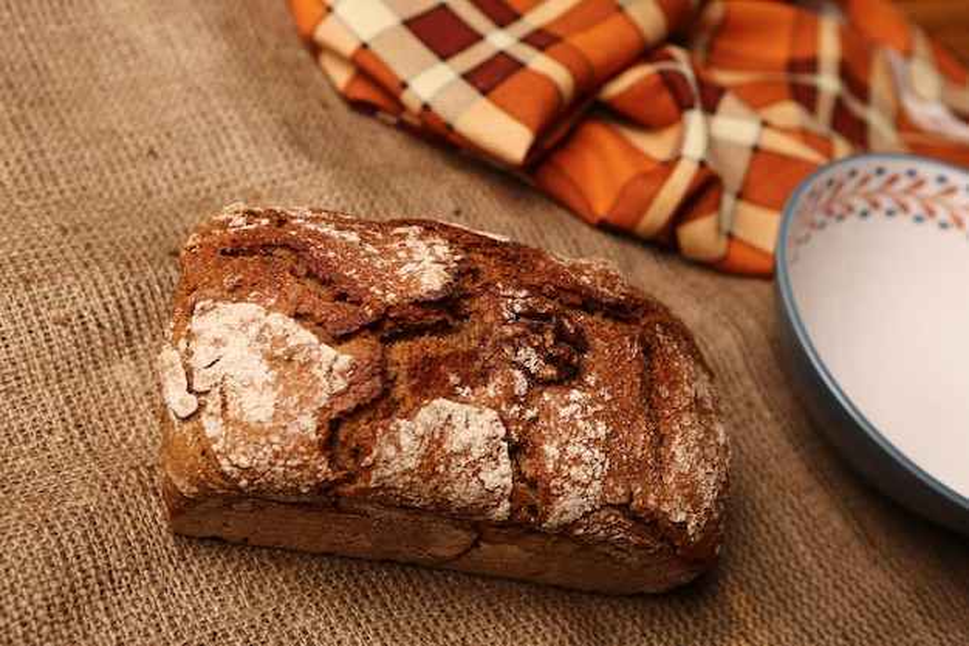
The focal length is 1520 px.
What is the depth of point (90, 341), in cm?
58.5
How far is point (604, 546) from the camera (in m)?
0.546
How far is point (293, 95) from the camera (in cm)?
69.0
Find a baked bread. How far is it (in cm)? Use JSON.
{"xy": [438, 406], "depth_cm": 51.7}
